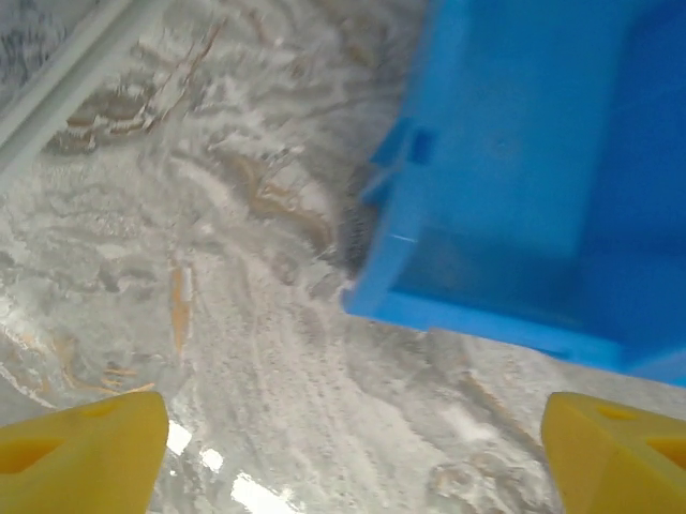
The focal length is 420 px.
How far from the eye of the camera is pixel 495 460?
262 millimetres

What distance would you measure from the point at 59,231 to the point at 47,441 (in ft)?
0.66

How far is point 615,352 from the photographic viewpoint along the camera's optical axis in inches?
8.23

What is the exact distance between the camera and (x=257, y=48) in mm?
242

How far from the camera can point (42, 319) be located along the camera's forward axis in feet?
0.76

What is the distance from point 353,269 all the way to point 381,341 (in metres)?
0.05

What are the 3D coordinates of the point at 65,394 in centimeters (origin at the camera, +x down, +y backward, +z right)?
(7.7, -23.5, -15.9)

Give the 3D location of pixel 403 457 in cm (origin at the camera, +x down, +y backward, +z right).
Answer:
(12.2, -25.6, 3.4)

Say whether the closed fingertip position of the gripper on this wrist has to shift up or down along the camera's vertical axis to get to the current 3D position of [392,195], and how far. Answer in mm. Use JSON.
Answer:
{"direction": "up", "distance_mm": 56}

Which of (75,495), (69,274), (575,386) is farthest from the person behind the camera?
(575,386)

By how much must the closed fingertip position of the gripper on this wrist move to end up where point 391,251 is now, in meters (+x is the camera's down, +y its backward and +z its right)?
(-0.037, -0.055, 0.014)

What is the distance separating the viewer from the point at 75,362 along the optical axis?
0.23 metres

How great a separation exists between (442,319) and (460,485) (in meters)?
0.13

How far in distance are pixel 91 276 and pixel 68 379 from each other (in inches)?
2.35

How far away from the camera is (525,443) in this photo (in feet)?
0.86

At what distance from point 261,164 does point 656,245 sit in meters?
0.21

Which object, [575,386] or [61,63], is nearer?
[61,63]

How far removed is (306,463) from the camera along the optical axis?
250 millimetres

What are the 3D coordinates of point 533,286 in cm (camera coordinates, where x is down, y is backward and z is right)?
(1.8, -26.0, 11.5)

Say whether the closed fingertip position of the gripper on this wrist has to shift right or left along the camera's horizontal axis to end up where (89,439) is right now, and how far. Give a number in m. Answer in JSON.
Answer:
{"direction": "left", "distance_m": 0.044}

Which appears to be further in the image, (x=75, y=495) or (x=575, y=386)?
(x=575, y=386)

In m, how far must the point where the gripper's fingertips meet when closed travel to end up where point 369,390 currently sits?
0.17

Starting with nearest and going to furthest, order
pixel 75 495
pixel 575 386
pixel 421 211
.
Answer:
pixel 75 495 → pixel 421 211 → pixel 575 386

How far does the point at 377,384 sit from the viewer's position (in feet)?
0.83

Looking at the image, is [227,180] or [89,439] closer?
[89,439]

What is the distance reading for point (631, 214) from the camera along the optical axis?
22.7 cm

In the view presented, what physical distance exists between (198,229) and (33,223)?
0.295ft
